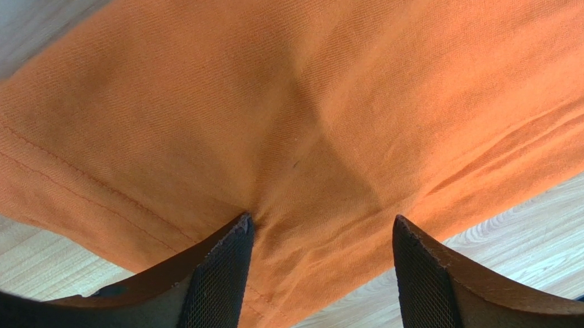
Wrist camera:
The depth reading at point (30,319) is 4.2 centimeters.
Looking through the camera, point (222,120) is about 12.2 centimeters away.
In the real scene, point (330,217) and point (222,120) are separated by 6.3 centimeters, point to point.
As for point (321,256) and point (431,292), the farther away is point (321,256).
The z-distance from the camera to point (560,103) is 14.2 centimeters.
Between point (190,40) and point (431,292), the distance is 9.4 centimeters.
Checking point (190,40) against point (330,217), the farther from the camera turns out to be point (330,217).
